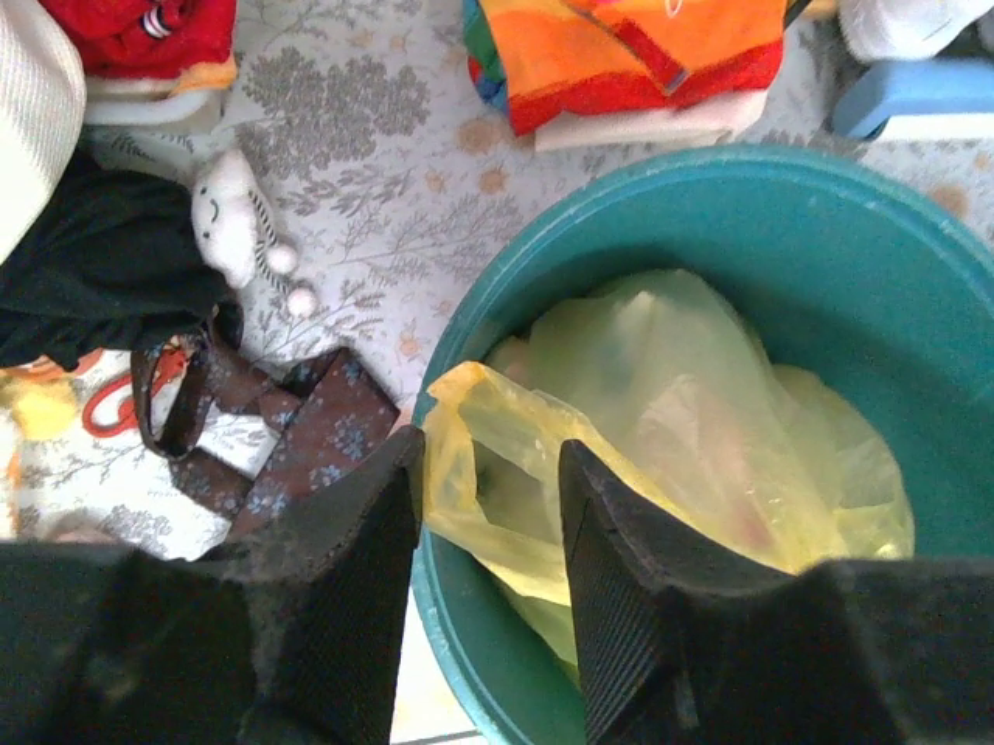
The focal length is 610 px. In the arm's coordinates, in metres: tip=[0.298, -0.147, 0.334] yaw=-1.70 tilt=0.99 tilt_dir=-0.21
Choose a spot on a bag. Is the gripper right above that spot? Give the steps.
Bag: at (646, 363)
Where the gripper would land: (482, 443)
Gap right in the picture ≈ 0.078 m
Gap up in the picture ≈ 0.035 m
Picture right, in the arm's axes = (cos(yaw), sin(yaw)) = (cos(-1.70), sin(-1.70)) = (-0.129, -0.992)
Picture up, in the arm's axes = (-sin(yaw), cos(yaw)) = (0.992, -0.129)
Move = gap right × picture right + gap up × picture up = 0.078 × (-0.129, -0.992) + 0.035 × (0.992, -0.129) = (0.025, -0.082) m
Target = tip + move = (0.298, -0.147) + (0.025, -0.082) = (0.323, -0.229) m
Length of the move = √(0.025² + (-0.082)²) = 0.086 m
Lined up (within 0.02 m)? 0.086 ≥ 0.02, so no
